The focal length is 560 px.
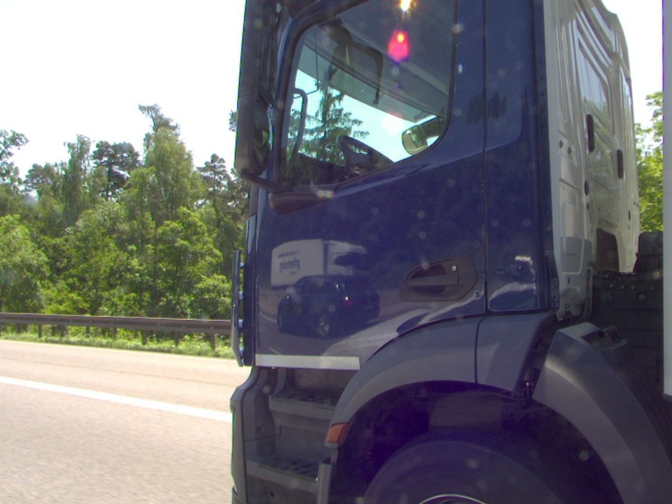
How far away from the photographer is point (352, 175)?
2.62 metres

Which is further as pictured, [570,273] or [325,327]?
[325,327]

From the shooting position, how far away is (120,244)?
146 ft

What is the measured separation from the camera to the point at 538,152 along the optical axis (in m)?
1.79

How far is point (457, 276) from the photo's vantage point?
197 cm

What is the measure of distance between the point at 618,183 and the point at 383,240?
94 cm

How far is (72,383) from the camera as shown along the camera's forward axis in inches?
357

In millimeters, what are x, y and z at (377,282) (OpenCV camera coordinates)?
(163, 116, 2139)

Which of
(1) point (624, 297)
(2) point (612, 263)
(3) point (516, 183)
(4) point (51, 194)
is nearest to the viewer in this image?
(3) point (516, 183)

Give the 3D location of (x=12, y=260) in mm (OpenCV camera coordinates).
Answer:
(-20000, 556, 36308)

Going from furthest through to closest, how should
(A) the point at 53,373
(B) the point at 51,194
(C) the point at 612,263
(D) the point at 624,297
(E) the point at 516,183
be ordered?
(B) the point at 51,194, (A) the point at 53,373, (D) the point at 624,297, (C) the point at 612,263, (E) the point at 516,183

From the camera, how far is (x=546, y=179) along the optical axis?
176 centimetres

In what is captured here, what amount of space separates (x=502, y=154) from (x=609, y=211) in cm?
47

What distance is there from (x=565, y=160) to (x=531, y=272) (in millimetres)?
354

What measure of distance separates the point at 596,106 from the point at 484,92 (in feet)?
1.25

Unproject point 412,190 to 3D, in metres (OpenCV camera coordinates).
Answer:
(0.28, -0.22, 2.05)

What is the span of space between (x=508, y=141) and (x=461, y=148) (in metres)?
0.42

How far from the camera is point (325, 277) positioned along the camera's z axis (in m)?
2.30

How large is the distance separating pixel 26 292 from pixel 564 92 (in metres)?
42.7

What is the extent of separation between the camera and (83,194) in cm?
5274

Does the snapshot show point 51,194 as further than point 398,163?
Yes

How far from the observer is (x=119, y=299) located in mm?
38301

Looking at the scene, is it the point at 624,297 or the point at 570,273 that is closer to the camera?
the point at 570,273
